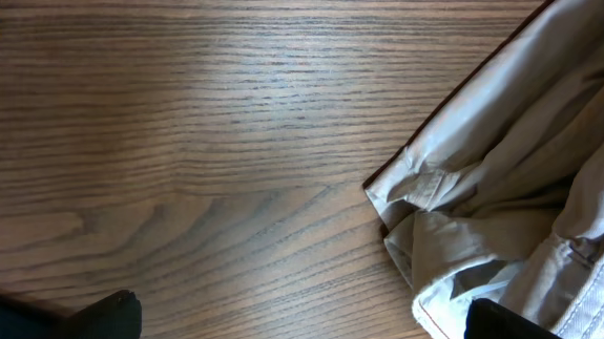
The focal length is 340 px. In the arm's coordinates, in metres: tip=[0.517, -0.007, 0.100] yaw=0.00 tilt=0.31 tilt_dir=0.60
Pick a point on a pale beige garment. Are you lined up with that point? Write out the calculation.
Pale beige garment: at (469, 194)
Going straight down, the gripper lands at: (256, 197)
Offset right in the image ≈ 0.137 m
Offset up in the image ≈ -0.006 m
Image right, in the arm's axes = (cos(yaw), sin(yaw)) = (cos(0.00), sin(0.00)) = (1.000, 0.000)
Image up, in the arm's axes = (-sin(yaw), cos(yaw)) = (0.000, 1.000)
Move = offset right · image right + offset up · image up = 0.137 · (1.000, 0.000) + (-0.006) · (0.000, 1.000) = (0.137, -0.006) m
Goal = tip + move = (0.517, -0.007) + (0.137, -0.006) = (0.654, -0.013) m
Distance to move = √(0.137² + (-0.006)²) = 0.137 m
Lined up (within 0.02 m)? 0.137 ≥ 0.02, so no
